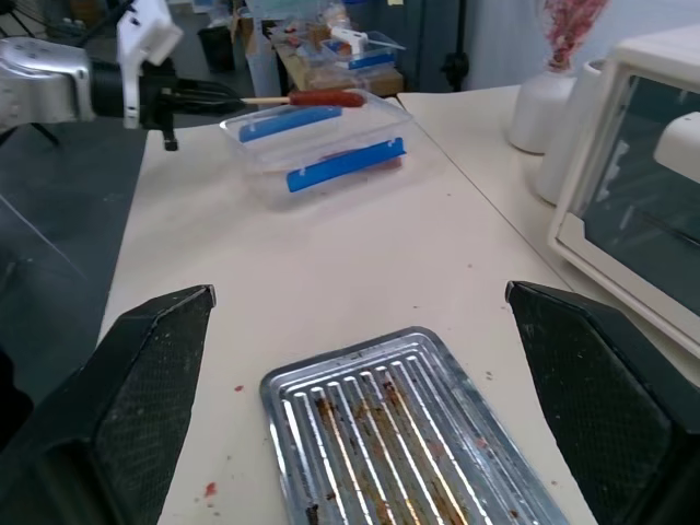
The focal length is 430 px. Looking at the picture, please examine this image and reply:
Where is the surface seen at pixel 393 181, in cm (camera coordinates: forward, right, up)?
(54.7, 6.7, 10.3)

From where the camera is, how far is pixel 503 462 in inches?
10.42

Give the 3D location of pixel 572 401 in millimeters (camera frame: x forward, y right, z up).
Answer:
(76, 41, -24)

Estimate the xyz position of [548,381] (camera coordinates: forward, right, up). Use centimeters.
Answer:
(8.4, 4.1, -2.3)

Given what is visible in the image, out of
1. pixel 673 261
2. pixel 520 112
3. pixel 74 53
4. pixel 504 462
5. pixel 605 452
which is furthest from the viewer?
pixel 520 112

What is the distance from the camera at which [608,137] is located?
0.336 meters

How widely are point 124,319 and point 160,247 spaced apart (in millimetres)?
405

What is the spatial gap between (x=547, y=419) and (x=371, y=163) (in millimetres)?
446

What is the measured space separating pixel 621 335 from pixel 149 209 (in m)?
0.515

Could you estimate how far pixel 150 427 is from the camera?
68 mm

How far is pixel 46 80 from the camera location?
0.359m

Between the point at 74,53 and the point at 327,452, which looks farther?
the point at 74,53

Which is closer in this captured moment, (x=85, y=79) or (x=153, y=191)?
(x=85, y=79)

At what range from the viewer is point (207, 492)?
267 millimetres

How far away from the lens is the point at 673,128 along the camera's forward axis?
26.4 centimetres

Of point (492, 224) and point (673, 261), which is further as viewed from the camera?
point (492, 224)

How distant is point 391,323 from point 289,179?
0.634 feet

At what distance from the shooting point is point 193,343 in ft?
0.294

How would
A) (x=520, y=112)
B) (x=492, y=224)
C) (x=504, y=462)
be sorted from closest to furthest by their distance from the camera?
(x=504, y=462) → (x=492, y=224) → (x=520, y=112)

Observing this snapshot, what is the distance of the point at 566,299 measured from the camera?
81mm

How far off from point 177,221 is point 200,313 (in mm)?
424

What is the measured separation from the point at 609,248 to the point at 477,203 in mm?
167

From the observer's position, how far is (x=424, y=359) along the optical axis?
32.7cm
